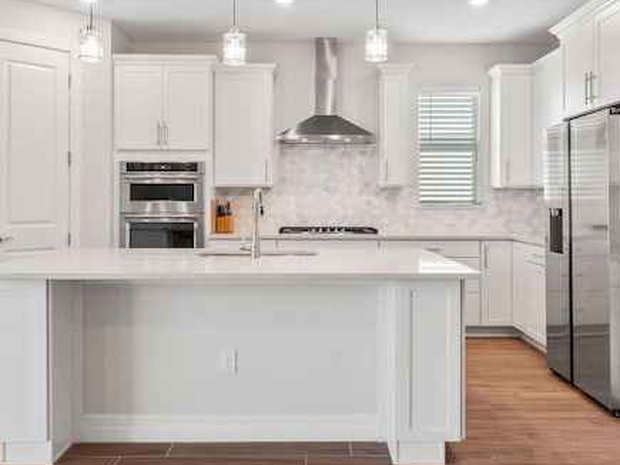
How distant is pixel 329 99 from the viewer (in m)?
6.20

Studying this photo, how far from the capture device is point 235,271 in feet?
9.34

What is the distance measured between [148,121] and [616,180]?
365 cm

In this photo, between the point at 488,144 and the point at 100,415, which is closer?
the point at 100,415

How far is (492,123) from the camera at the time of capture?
20.4 feet

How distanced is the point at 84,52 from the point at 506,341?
414cm

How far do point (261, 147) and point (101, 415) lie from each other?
3.11 meters

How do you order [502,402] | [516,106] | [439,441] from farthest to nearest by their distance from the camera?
[516,106] → [502,402] → [439,441]

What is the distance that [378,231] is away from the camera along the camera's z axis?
20.8 ft

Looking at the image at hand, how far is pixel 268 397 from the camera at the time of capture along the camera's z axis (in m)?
3.29

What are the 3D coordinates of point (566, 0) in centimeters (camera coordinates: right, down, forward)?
(189, -171, 497)

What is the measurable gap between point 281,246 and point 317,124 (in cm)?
112

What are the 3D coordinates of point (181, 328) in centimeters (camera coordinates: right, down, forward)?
(-61, 46, 327)

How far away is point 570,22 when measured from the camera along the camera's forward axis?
14.3 feet

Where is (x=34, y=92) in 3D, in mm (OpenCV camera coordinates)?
(-2079, -1061, 5115)

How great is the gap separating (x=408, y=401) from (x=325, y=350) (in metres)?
0.49

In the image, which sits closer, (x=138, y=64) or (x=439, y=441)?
(x=439, y=441)

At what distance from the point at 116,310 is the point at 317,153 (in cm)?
341

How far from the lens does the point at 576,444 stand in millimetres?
3292

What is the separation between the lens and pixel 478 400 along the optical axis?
4047mm

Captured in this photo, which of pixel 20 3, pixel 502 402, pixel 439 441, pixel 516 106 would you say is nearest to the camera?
pixel 439 441

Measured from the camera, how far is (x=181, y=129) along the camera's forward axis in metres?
5.70
